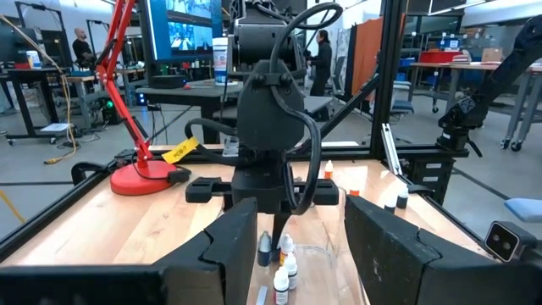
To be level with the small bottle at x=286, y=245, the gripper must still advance 0.229 m.
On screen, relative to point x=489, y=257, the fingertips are higher.
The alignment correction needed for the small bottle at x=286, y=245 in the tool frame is 0.008 m to the right and 0.200 m down.
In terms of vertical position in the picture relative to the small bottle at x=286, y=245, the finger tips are further up.
